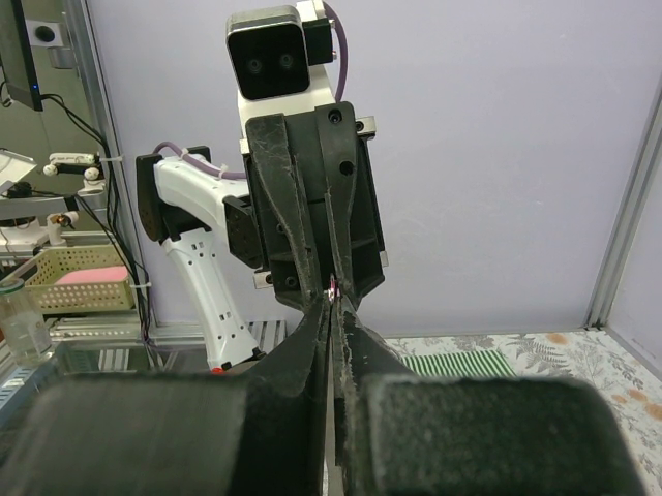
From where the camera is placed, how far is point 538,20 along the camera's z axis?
68.6cm

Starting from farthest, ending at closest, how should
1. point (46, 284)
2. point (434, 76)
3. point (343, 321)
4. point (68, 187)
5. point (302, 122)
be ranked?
1. point (68, 187)
2. point (46, 284)
3. point (434, 76)
4. point (302, 122)
5. point (343, 321)

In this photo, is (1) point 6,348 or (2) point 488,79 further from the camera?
(1) point 6,348

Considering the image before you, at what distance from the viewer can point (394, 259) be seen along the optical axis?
86.1 cm

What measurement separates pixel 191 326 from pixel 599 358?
2.782 ft

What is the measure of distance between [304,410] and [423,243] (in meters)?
0.83

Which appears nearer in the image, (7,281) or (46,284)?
(7,281)

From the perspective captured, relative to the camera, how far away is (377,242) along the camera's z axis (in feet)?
0.75

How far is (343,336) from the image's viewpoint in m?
0.10

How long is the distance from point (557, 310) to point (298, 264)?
944 mm

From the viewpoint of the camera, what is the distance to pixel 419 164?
780 millimetres

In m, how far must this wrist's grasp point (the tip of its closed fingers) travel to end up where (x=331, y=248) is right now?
0.04

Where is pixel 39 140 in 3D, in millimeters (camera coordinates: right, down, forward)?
(-1536, -588, 2085)

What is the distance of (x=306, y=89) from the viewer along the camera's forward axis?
0.784 feet

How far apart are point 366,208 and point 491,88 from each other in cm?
63.1

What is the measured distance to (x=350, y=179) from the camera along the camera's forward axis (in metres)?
0.20

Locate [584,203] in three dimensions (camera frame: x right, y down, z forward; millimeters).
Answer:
(517, -103, 829)

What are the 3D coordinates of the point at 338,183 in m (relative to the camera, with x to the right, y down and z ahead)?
(0.002, -0.034, 0.199)

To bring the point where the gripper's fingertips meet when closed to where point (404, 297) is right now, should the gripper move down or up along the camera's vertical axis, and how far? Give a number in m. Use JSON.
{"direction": "down", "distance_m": 0.080}

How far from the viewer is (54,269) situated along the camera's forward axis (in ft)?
3.52

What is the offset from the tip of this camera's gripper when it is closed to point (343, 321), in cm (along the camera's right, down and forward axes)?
(0.3, 0.1, -3.6)

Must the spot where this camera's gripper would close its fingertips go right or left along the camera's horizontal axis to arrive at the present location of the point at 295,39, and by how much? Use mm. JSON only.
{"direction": "left", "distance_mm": 20}

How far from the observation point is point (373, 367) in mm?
82

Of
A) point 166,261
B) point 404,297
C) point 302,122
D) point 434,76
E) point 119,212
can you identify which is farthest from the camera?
point 404,297

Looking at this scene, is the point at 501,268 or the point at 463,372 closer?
the point at 463,372

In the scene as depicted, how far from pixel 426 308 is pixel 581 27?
604 millimetres

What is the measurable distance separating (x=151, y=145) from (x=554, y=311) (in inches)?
36.76
